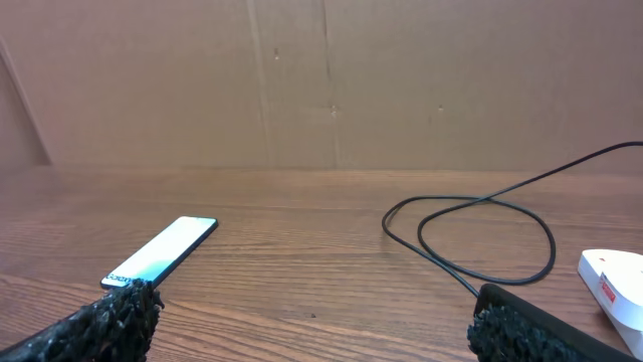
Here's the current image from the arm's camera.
A horizontal scan of the image sees the white adaptor at (621, 291) before the phone at (157, 257). At which edge, right or left, does the scan finish? left
Suppose I flip the picture like a mirror. Where does the phone at (157, 257) land relative to the white adaptor at (621, 291): left or right? right
Suppose you list the objects from nearest to farthest relative to the camera. Is the white adaptor at (621, 291) listed later than the phone at (157, 257)? no
